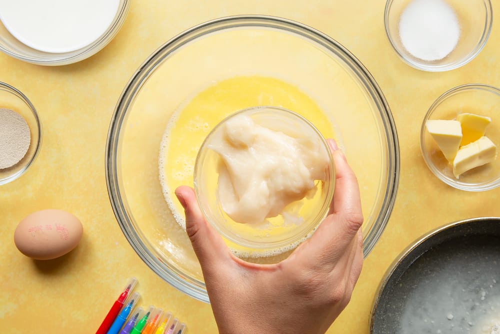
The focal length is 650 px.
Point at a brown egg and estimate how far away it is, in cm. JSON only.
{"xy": [48, 234], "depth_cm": 51.0}
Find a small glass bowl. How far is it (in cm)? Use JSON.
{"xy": [277, 225], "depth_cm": 47.5}
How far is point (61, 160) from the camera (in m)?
0.535
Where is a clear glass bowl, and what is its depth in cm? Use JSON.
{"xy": [212, 67], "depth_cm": 51.4}
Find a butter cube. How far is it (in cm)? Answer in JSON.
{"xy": [446, 136], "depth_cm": 51.5}
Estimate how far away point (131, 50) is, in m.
0.535
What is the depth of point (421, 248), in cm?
51.4
